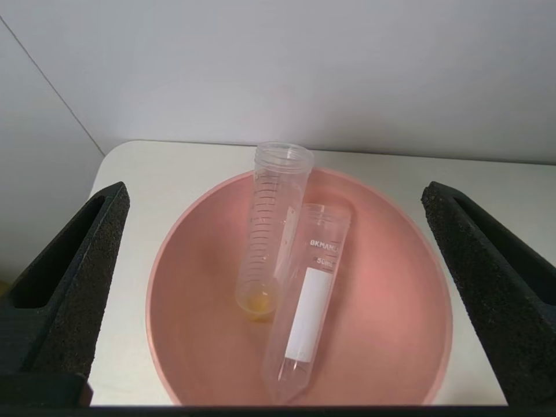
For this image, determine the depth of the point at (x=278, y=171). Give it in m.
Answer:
0.222 metres
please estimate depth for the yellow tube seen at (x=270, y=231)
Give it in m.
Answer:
0.247 metres
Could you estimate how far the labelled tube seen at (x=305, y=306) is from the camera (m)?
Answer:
0.212 metres
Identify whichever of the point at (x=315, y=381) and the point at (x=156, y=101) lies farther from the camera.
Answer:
the point at (x=156, y=101)
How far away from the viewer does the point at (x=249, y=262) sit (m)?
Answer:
0.252 metres
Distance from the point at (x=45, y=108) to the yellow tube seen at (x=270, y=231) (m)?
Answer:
0.207 metres
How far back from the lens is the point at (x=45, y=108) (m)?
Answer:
0.281 metres
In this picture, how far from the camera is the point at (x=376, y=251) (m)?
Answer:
0.230 metres
